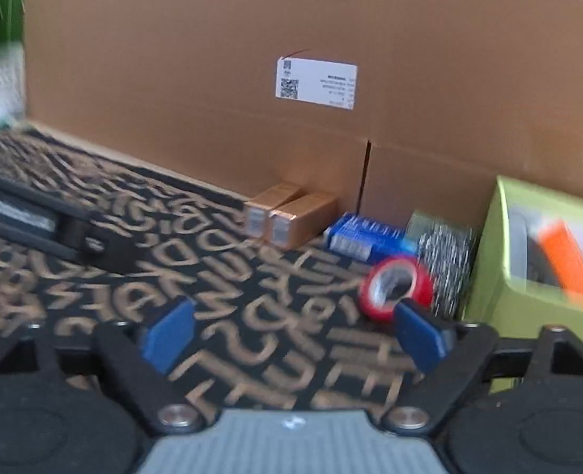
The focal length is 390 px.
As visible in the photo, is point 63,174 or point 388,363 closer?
point 388,363

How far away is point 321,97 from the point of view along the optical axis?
1.118 feet

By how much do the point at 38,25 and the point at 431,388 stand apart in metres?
0.74

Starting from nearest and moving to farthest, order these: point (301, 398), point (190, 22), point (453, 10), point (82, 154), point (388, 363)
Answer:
point (301, 398) → point (388, 363) → point (453, 10) → point (190, 22) → point (82, 154)

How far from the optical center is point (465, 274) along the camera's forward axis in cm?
25.6

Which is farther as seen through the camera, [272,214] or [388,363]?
[272,214]

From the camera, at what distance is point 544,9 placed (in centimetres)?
22.1

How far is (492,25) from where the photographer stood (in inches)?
9.72

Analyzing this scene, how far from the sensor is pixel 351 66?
316 mm

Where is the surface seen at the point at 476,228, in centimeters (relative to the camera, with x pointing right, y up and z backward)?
(16.3, 0.5, -32.3)

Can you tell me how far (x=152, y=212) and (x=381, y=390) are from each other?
0.26 m

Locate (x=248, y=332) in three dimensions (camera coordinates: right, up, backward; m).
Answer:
(-0.026, -0.059, -0.238)

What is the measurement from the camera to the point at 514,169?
0.947ft

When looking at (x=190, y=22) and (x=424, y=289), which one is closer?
(x=424, y=289)

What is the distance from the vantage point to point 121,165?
0.45m

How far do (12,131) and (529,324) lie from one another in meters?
0.71

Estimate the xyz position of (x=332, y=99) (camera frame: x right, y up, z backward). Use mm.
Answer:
(37, 122, -337)

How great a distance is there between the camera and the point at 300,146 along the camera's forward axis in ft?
1.22

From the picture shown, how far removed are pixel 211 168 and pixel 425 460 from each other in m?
0.41

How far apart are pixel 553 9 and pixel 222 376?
13.58 inches

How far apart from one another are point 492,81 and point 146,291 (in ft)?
1.00

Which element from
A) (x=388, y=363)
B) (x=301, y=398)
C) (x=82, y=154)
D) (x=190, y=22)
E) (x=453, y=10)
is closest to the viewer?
(x=301, y=398)

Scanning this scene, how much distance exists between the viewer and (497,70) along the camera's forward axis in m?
0.26
